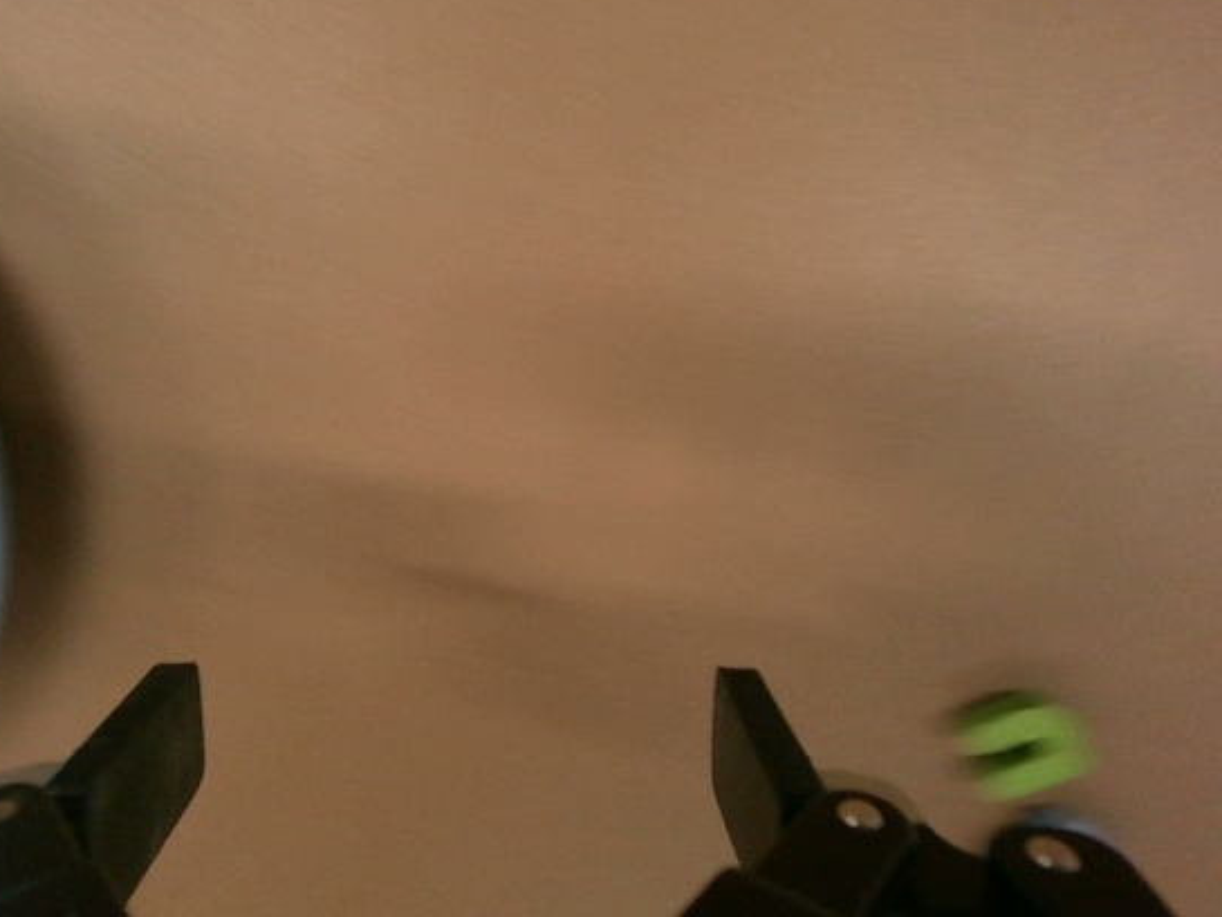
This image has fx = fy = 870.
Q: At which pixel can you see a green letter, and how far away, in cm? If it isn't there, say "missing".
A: (1028, 745), 22.6cm
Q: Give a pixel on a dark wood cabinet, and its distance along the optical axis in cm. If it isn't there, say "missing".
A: missing
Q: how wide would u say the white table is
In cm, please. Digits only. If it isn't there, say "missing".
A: missing
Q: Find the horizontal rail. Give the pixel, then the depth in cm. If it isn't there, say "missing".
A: missing
